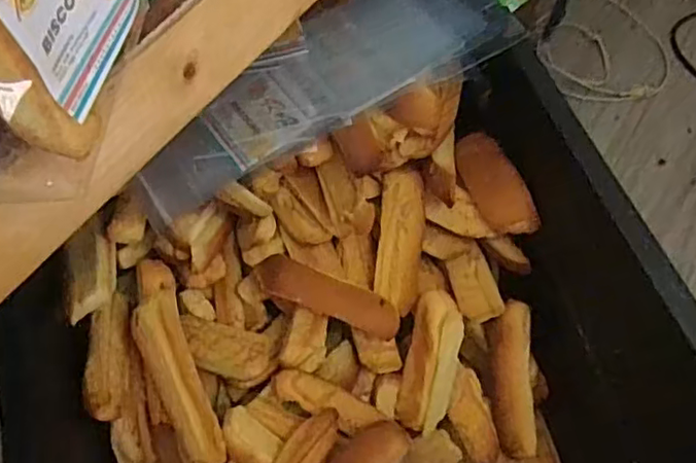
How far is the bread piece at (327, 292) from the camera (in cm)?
59.9
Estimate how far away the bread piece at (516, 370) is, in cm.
63.9
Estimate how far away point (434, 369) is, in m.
0.61
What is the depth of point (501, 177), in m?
0.62
